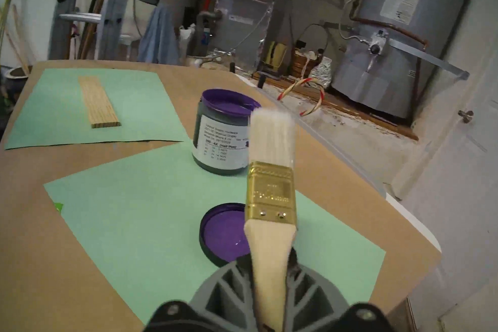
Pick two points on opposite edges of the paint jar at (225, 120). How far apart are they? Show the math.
Real span ≈ 10.4 cm
Edge pixels: (214, 173), (232, 91)
Span in the image = √((232 − 214)² + (173 − 91)²) = 84 px
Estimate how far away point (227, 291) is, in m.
0.089
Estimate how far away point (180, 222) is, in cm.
21.7
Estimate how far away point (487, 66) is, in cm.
103.9
